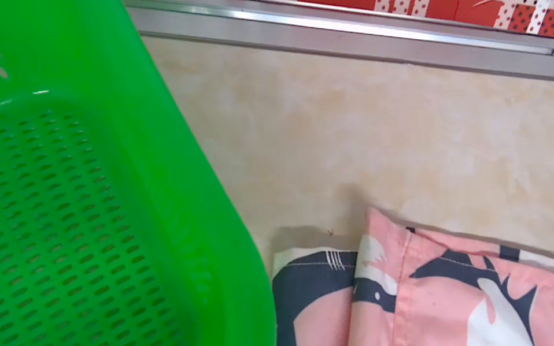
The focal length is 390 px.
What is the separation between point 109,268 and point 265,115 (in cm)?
13.5

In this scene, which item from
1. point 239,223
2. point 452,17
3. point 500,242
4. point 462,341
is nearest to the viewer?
point 239,223

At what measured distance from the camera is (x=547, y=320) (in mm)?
227

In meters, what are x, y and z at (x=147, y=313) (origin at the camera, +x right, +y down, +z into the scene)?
(-0.072, 0.075, 0.225)

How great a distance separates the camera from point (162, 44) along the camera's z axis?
1.005ft

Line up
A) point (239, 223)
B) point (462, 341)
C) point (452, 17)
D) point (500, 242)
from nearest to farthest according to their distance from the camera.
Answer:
point (239, 223)
point (462, 341)
point (500, 242)
point (452, 17)

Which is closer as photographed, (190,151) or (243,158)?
(190,151)

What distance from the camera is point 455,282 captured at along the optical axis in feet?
0.76

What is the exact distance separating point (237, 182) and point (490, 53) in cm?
23.4

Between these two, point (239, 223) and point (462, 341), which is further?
point (462, 341)

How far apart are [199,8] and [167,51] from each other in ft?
0.14

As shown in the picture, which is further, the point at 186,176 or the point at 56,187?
the point at 56,187

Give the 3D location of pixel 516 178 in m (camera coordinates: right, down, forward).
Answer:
(0.181, 0.003, 0.271)

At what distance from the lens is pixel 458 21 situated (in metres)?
0.36

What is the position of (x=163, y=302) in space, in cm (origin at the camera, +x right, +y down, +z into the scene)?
(-6.4, 7.1, 22.7)

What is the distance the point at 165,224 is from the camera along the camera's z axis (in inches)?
9.32

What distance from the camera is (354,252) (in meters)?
0.24

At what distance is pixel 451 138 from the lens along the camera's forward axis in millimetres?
284

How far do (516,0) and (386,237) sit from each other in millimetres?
246

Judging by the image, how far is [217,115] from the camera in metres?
0.28

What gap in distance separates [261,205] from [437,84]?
16.7 centimetres

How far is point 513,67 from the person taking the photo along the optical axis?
1.031ft
